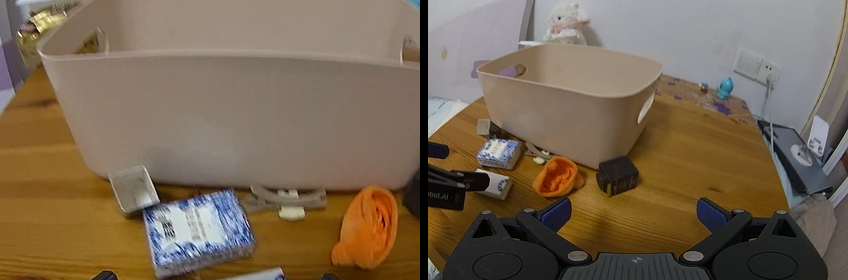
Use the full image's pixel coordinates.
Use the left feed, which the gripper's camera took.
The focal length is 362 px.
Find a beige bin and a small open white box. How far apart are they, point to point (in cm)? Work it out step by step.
Beige bin: at (253, 103), depth: about 20.2 cm
Small open white box: at (135, 189), depth: about 21.7 cm
Offset across the image: about 8.7 cm
Depth offset = 21.7 - 20.2 = 1.5 cm
Total distance = sqrt(offset across the image^2 + depth offset^2) = sqrt(8.7^2 + 1.5^2) = 8.8 cm
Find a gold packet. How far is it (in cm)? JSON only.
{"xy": [38, 27], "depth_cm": 42.9}
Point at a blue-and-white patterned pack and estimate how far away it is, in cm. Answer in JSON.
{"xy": [198, 233], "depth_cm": 22.0}
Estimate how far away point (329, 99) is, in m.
0.195
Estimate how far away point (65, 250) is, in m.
0.240
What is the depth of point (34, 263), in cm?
23.2
